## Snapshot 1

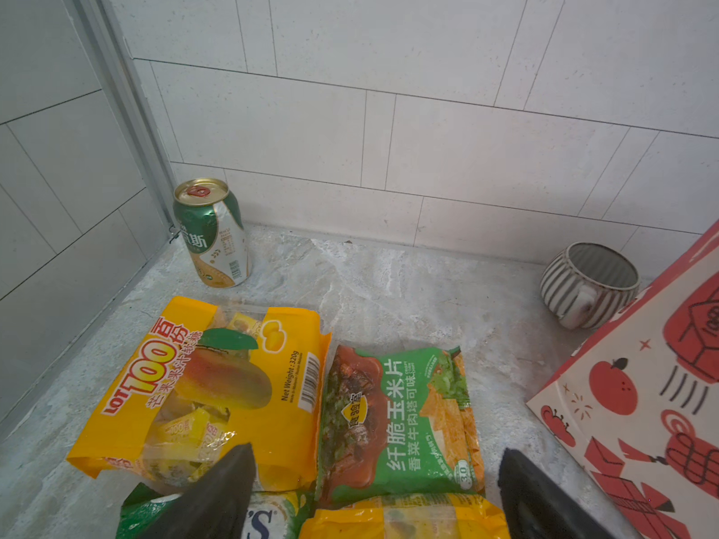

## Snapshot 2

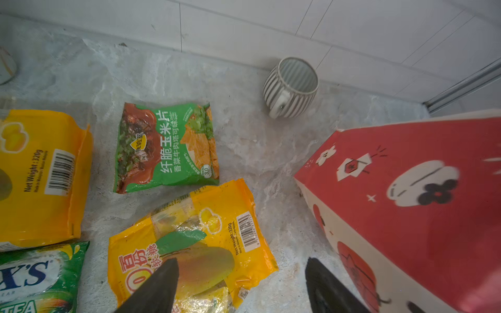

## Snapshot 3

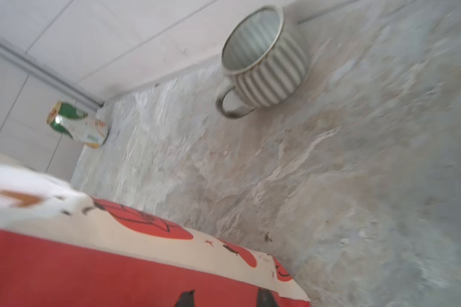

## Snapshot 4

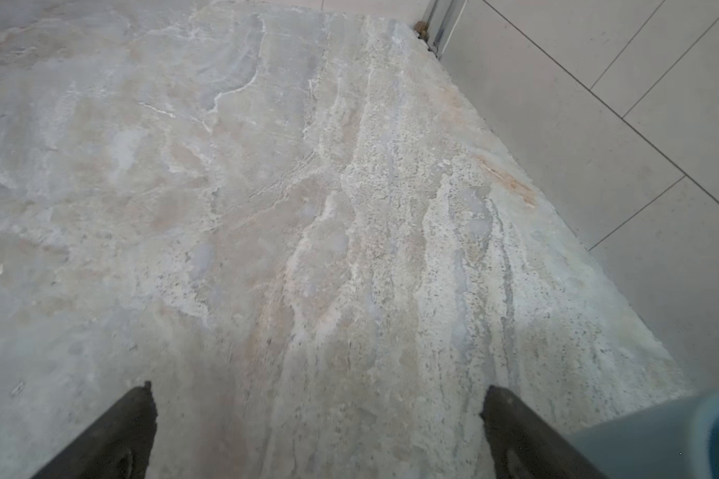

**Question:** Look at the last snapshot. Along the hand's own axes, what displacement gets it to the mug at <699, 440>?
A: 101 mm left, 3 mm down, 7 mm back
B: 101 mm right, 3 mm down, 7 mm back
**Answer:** B

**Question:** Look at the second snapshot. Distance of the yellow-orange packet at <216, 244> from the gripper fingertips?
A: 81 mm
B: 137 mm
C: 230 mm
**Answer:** B

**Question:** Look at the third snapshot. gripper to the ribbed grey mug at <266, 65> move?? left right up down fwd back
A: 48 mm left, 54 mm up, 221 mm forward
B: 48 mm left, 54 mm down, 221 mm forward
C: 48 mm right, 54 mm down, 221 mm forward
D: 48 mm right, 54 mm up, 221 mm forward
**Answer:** D

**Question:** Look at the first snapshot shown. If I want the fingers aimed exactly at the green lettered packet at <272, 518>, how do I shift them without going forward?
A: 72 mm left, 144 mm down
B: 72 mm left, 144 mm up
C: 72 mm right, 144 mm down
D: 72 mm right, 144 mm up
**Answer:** A

